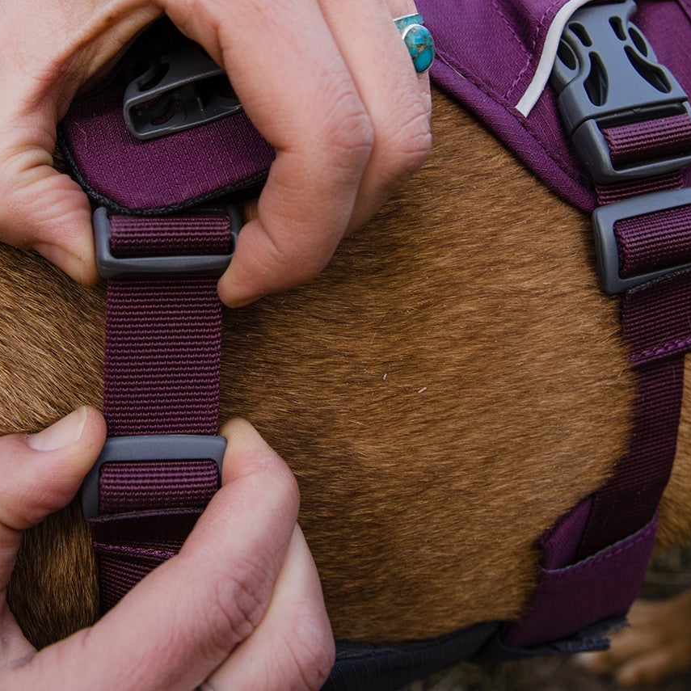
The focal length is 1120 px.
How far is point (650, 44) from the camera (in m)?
0.300
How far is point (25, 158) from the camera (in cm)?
24.4
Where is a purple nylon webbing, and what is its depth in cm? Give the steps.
Pixel: (658, 354)
Edge pixels: (579, 629), (685, 116)
Apparent span = sqrt((685 - 579)**2 + (629 - 116)**2) = 524 px
Real span ~ 14.2 cm
Distance from the camera = focal length * real span / apparent span = 1120 * 14.2 / 524 = 30.4 cm
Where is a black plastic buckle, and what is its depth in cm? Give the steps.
Pixel: (614, 89)
Edge pixels: (587, 5), (644, 177)
Apparent span = sqrt((644 - 587)**2 + (177 - 5)**2) = 181 px
Real span ~ 4.6 cm
Distance from the camera = focal length * real span / apparent span = 1120 * 4.6 / 181 = 28.5 cm
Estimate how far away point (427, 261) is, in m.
0.280
